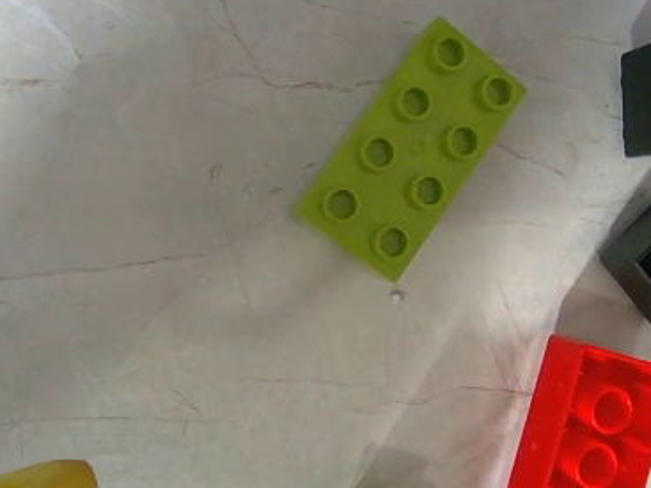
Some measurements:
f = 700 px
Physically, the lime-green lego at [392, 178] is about 62 mm in length.
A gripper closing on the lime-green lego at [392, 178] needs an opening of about 31 mm.
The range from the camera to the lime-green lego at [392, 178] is 177 mm.
